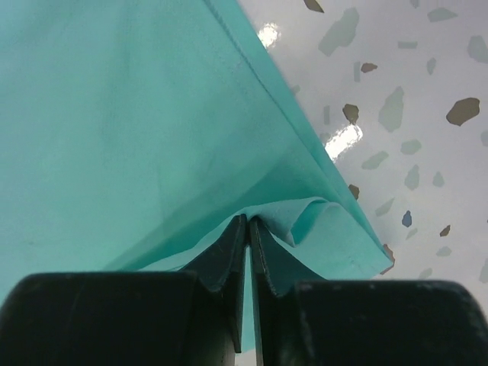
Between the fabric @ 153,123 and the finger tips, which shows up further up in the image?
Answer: The fabric @ 153,123.
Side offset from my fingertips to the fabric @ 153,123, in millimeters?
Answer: 54 millimeters left.
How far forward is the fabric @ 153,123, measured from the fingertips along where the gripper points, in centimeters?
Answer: Approx. 5.6 centimeters.
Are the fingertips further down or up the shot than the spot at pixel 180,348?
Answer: Up.
